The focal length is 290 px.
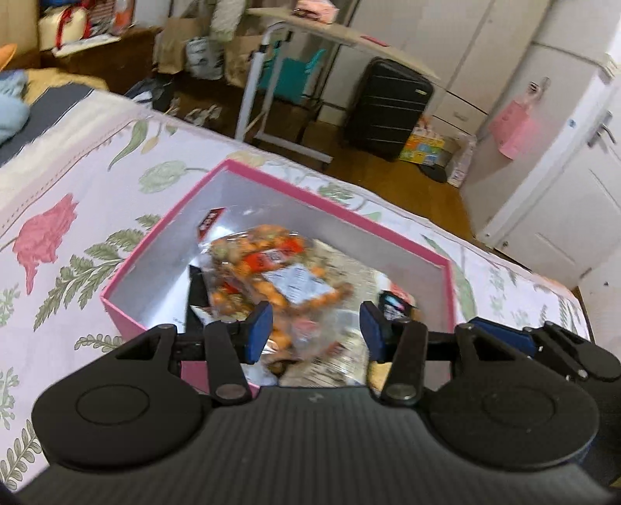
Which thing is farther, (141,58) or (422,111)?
(422,111)

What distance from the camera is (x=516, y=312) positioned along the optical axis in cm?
45.0

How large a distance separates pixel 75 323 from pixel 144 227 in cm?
16.2

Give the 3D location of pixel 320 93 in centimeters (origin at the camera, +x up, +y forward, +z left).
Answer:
(76.6, 138.4, -3.1)

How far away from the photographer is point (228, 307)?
0.736 feet

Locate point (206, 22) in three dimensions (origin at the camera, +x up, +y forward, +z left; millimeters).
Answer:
(1146, 1136, 567)

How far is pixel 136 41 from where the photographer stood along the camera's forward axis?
0.701 meters

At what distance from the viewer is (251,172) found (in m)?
0.305

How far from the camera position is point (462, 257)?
50.6 cm

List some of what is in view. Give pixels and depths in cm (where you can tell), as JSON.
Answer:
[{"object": "pink box", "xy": [293, 191], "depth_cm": 30.9}, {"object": "flowered bedspread", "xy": [58, 187]}]

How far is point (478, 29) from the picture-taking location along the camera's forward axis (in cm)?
110.9

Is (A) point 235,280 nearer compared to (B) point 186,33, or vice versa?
(A) point 235,280

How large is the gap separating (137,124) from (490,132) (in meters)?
1.803

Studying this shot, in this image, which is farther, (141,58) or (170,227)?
(141,58)

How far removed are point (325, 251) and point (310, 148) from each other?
1.221 meters

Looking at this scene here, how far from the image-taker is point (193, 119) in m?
1.196

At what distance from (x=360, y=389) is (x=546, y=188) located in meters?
1.553

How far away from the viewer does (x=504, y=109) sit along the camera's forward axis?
1287 mm
